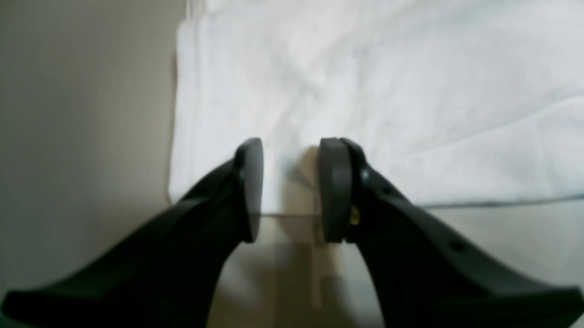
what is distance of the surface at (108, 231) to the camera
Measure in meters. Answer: That's 0.175 m.
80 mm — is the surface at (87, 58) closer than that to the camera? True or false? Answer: False.
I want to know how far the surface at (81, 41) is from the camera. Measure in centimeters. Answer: Depth: 19.4 cm.
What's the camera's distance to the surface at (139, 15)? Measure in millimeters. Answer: The depth is 175 mm.
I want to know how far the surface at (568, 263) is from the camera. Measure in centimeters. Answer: It's 9.6 cm away.
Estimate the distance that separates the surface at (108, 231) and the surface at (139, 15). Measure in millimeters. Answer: About 156 mm apart.
